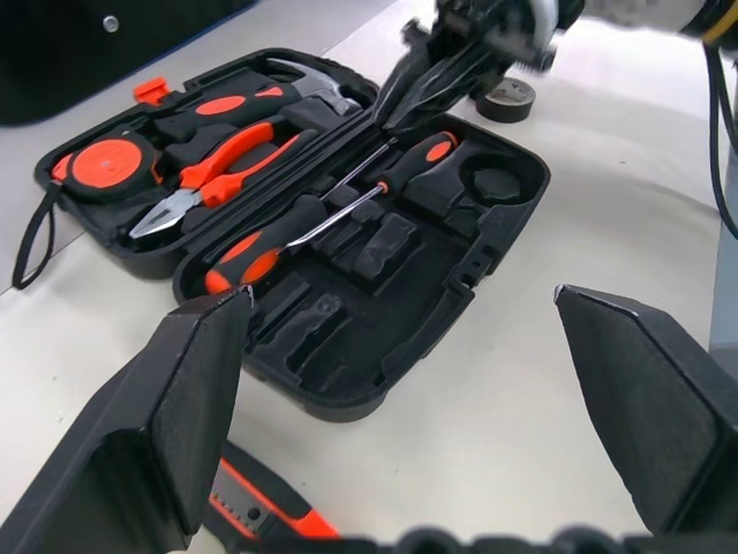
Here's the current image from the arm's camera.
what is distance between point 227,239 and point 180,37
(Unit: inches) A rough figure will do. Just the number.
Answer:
12
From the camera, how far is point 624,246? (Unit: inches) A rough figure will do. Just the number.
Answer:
12
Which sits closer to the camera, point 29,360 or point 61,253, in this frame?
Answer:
point 29,360
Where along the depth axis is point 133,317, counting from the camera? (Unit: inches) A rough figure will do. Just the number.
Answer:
10
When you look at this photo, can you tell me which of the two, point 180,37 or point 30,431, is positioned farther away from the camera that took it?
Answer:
point 180,37
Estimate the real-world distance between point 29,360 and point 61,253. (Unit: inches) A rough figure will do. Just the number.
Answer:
3
